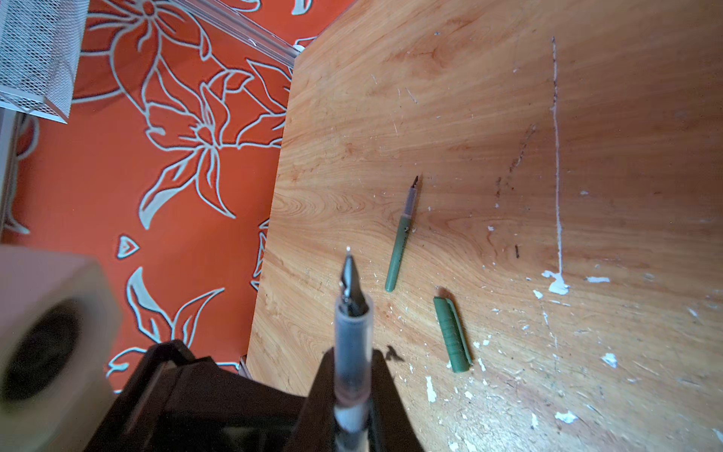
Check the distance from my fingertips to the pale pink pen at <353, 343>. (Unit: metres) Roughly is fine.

0.03

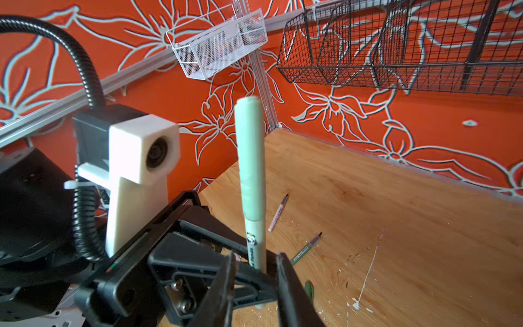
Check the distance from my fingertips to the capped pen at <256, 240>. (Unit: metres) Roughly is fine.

0.01

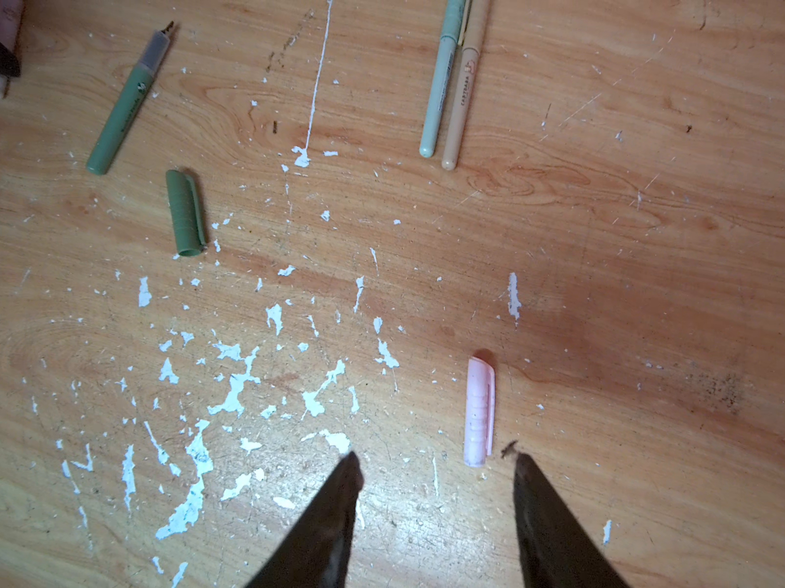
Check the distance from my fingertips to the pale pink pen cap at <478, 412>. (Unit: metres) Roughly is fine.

0.11

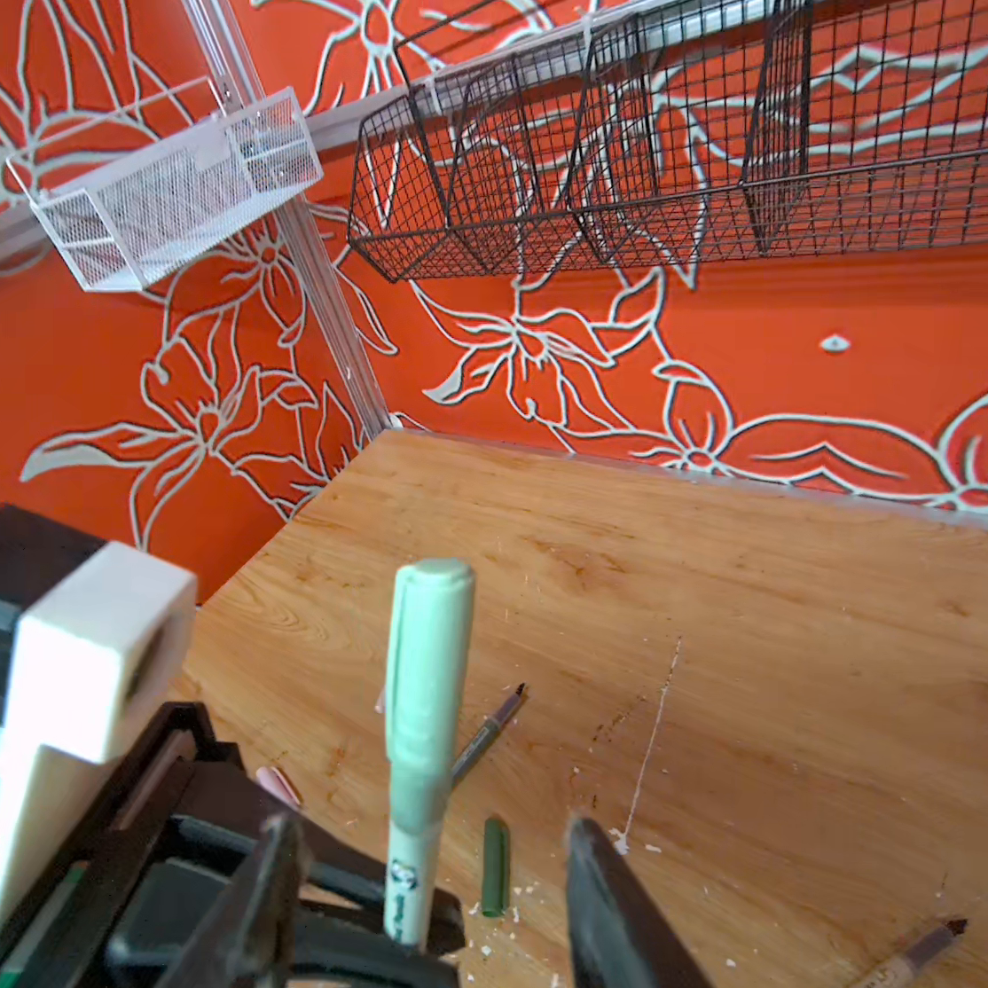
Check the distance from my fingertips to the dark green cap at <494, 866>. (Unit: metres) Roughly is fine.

0.37

